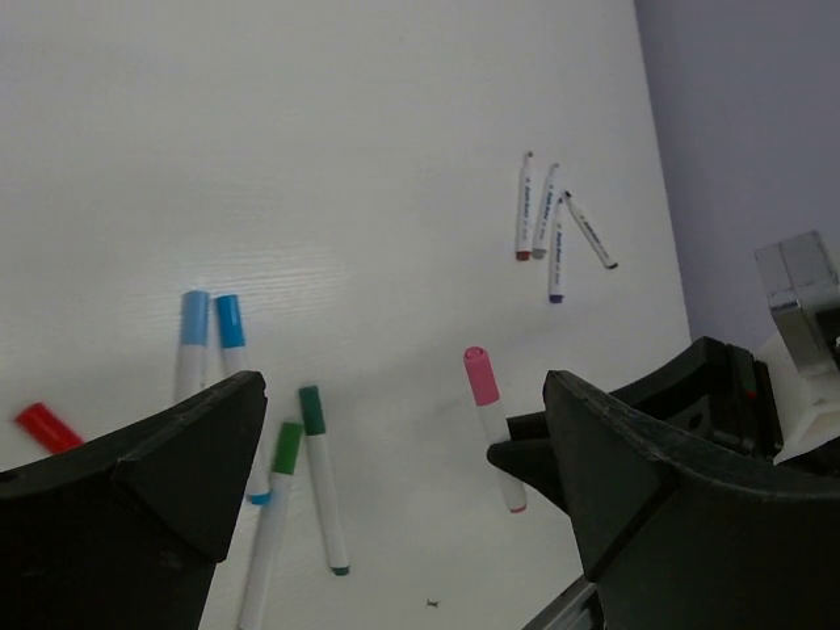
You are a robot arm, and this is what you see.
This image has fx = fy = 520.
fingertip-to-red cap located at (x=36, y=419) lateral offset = 169 millimeters left
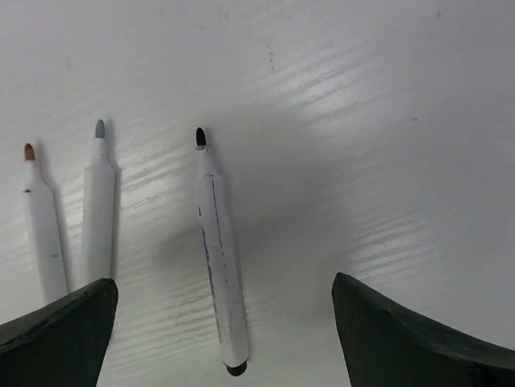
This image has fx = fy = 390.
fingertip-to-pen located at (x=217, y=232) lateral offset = 3 millimeters left
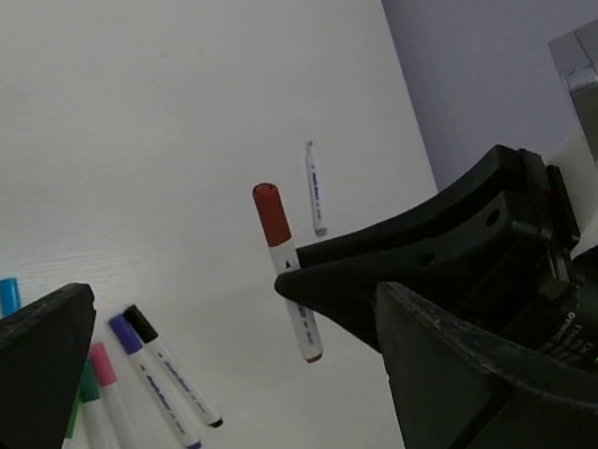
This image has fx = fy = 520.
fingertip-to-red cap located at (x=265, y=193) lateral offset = 12 millimeters right
